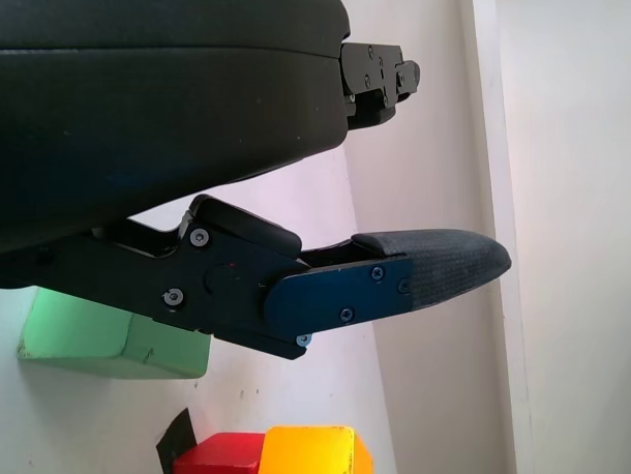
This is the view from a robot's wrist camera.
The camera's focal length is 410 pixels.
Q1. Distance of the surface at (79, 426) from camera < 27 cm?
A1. yes

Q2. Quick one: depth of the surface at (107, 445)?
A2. Roughly 0.163 m.

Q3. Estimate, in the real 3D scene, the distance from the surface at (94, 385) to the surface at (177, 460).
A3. Just about 0.069 m.

